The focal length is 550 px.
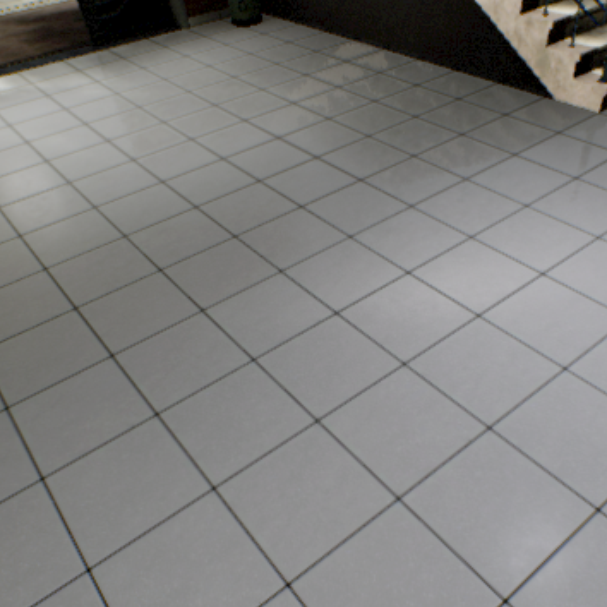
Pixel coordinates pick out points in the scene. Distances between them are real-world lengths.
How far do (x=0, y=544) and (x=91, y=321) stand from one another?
4.13 feet

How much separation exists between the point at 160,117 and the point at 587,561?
15.7 ft

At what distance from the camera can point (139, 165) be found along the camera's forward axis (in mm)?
4438

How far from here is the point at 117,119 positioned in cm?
523

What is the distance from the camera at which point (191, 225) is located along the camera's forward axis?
3659 mm

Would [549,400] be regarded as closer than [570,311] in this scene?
Yes

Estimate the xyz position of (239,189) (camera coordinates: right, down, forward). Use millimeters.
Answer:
(-421, -746, 3976)

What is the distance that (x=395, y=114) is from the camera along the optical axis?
4735 millimetres

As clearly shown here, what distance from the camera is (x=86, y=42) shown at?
7.24 metres

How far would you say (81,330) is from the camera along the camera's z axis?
294 cm

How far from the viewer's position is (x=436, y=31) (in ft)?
18.2

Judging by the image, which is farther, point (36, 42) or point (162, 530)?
point (36, 42)

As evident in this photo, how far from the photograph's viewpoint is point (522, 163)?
385 cm

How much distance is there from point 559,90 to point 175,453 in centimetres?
419

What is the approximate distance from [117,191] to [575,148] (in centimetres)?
325

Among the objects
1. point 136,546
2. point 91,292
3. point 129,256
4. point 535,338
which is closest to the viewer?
point 136,546

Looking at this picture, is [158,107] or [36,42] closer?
[158,107]

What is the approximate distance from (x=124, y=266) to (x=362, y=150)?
1.97 m

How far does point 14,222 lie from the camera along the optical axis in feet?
12.9

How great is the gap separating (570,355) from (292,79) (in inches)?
164

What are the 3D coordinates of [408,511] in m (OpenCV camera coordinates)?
(0.38, 0.76, 1.88)

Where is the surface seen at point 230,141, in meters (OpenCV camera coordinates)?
(-0.55, -1.23, 4.62)

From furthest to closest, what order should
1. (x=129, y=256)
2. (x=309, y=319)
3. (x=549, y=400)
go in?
(x=129, y=256)
(x=309, y=319)
(x=549, y=400)
